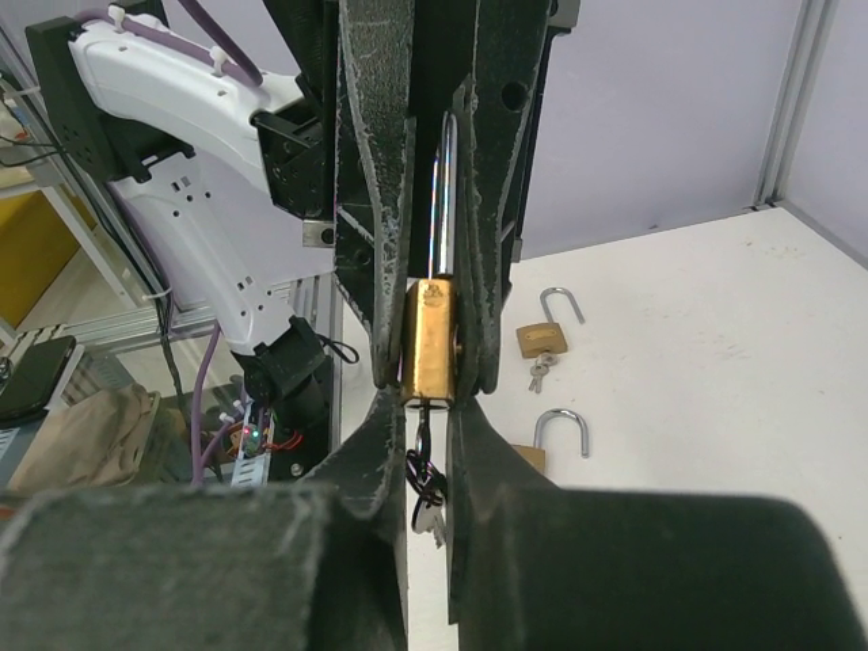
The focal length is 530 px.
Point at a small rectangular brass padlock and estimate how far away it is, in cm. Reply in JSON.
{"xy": [540, 338], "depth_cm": 66.2}
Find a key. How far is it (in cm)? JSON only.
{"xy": [537, 369], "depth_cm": 64.1}
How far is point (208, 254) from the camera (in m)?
0.477
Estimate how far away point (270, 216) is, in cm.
81.0
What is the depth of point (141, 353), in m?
0.920
